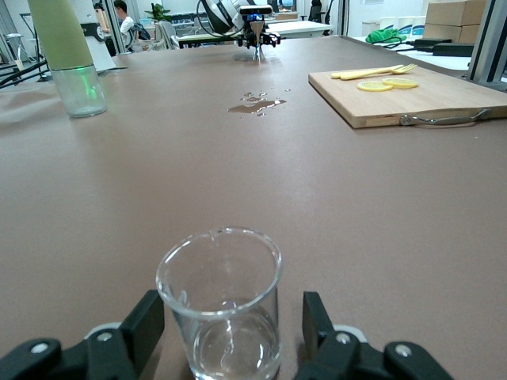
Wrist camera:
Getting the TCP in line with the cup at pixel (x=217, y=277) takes 9 mm to the left and 14 mm up.
